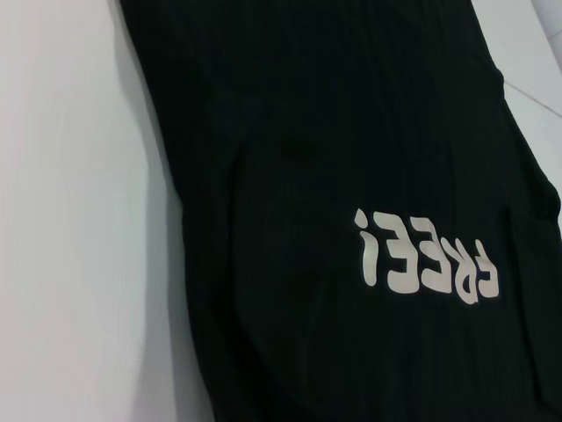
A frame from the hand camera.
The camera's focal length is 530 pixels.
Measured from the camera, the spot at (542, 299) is 45 centimetres away.
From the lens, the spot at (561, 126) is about 75 centimetres away.
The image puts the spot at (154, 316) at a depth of 20 centimetres.
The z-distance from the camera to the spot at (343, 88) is 36 centimetres.
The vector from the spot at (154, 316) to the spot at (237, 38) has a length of 17 centimetres.
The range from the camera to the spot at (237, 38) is 29 centimetres.
